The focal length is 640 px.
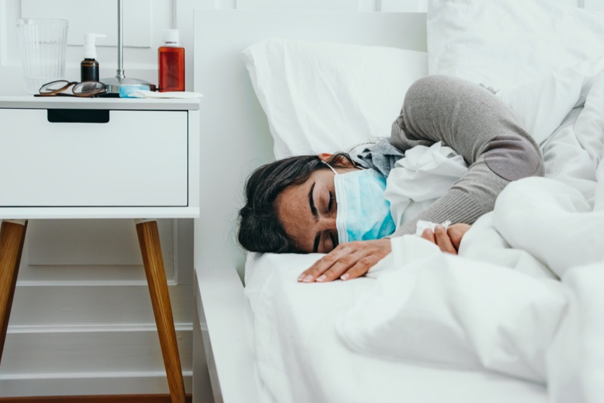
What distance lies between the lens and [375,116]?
4.14ft

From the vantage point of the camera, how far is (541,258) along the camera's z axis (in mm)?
490

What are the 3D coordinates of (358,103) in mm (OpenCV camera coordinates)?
(111, -194, 1264)

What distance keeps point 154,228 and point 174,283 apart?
0.31 m

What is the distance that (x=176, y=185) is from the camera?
107 centimetres

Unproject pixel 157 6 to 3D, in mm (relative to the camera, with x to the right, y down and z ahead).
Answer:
(-323, -435, 1444)

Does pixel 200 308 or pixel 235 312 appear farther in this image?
pixel 200 308

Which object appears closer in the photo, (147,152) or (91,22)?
(147,152)

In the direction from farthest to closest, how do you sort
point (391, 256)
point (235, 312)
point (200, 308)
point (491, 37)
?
point (491, 37) > point (200, 308) > point (235, 312) > point (391, 256)

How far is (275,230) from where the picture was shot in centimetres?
102

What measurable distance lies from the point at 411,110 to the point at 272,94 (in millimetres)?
327

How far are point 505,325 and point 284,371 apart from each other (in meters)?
0.25

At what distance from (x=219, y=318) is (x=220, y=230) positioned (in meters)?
0.44

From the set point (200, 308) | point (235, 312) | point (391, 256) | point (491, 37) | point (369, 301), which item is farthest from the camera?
point (491, 37)

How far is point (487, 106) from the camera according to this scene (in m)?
0.99

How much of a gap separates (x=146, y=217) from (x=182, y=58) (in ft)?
1.36

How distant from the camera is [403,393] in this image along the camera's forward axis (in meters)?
0.35

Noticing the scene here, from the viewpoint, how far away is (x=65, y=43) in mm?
1204

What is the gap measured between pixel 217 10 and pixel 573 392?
3.98 feet

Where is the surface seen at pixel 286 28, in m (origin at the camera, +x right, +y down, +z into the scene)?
(-0.03, -0.38, 1.40)

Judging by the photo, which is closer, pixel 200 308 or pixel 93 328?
pixel 200 308

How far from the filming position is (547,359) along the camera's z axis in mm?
323

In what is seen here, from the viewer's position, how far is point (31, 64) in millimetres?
1172
